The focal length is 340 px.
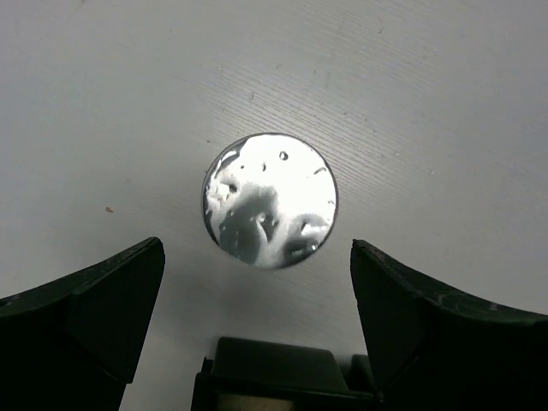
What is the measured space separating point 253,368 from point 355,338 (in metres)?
0.10

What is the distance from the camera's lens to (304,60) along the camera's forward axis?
27.8 cm

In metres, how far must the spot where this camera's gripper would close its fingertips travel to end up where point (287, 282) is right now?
0.15

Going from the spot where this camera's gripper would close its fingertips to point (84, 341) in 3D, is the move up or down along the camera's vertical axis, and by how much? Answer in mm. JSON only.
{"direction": "down", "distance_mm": 18}

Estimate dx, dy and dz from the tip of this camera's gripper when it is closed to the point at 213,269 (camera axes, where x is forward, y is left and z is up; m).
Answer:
(0.139, 0.041, -0.035)

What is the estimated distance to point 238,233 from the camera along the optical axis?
5.42 inches

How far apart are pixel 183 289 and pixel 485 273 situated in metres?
0.27

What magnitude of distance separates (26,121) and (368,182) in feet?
0.95

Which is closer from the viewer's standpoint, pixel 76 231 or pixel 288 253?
pixel 288 253

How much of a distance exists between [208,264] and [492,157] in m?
0.26

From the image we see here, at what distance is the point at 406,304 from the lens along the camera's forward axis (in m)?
0.09

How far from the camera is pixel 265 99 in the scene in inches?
10.99

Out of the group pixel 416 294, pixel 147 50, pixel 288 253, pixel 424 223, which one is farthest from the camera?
pixel 424 223

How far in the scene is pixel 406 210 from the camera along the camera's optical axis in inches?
11.48

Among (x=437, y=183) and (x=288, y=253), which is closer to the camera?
(x=288, y=253)

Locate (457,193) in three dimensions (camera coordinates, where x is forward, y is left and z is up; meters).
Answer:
(0.292, -0.166, 0.013)

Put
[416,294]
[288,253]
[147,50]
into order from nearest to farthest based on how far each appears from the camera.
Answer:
[416,294] < [288,253] < [147,50]

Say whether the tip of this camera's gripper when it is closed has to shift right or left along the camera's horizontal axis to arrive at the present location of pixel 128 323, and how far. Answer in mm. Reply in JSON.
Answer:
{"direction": "left", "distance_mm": 42}

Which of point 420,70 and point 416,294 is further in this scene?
point 420,70

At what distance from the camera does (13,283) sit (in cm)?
28.3

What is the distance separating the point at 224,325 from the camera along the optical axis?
293mm

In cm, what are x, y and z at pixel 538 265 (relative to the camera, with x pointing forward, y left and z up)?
(30.0, -24.5, -5.1)

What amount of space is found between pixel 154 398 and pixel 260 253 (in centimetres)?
23.8

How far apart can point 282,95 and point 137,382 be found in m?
0.28

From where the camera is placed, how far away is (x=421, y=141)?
287 millimetres

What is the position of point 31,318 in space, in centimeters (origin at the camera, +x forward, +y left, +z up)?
(6.7, 4.8, -2.2)

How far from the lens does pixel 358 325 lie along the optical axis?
0.30 metres
